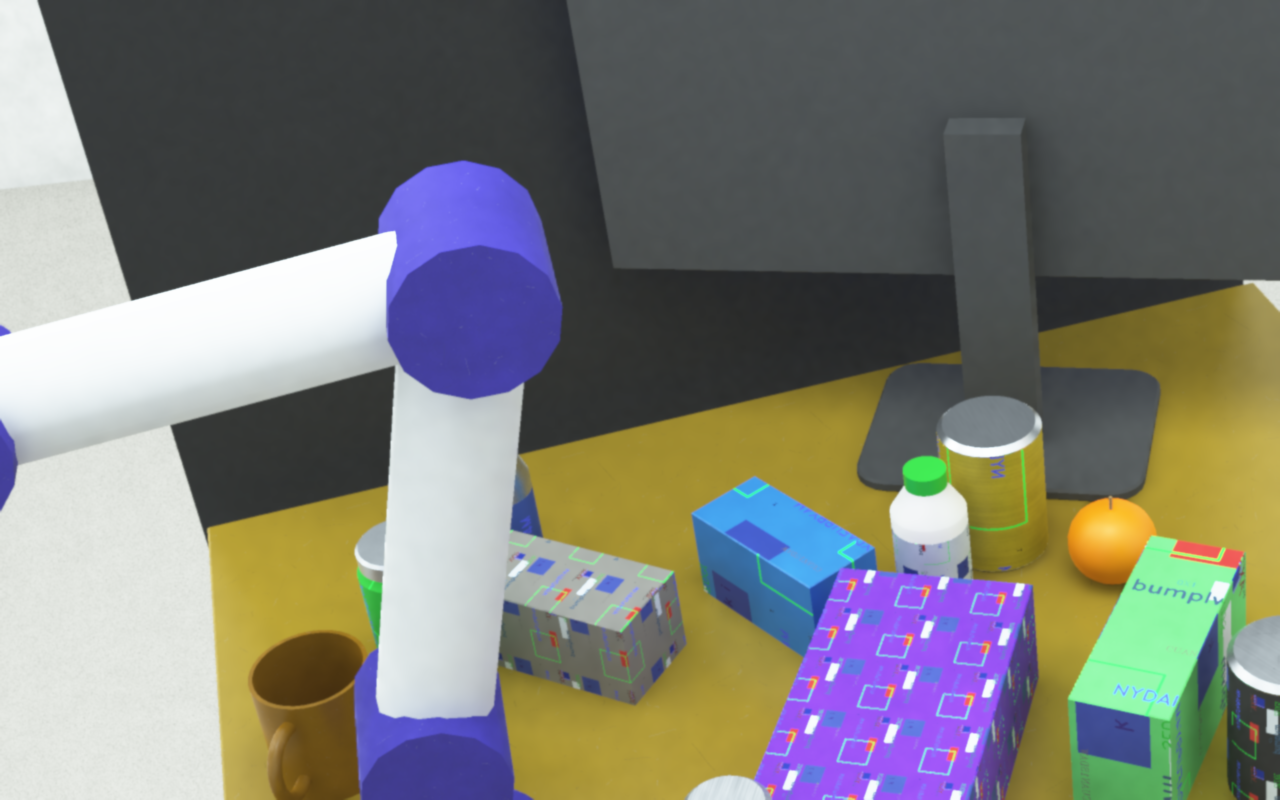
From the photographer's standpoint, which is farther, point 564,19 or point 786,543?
point 564,19

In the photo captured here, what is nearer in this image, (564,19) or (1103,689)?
(1103,689)

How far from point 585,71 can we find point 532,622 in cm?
42.0

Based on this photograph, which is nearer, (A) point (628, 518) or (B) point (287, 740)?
(B) point (287, 740)

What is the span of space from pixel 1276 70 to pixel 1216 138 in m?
0.07

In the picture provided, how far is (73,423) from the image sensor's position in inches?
47.15

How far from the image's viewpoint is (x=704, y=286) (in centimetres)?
185.2

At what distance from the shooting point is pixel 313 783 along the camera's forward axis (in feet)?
4.97

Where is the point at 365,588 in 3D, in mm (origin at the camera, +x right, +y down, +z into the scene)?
(-188, 129, 1542)

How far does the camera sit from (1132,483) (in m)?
1.68

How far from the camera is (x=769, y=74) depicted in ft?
5.39

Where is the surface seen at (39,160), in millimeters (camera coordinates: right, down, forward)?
(-1216, -485, 4551)

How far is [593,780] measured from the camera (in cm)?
150.4

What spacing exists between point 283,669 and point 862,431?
51.9 cm

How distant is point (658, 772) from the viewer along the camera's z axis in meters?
1.50

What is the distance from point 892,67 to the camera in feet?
5.29

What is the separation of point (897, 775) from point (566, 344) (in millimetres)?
613
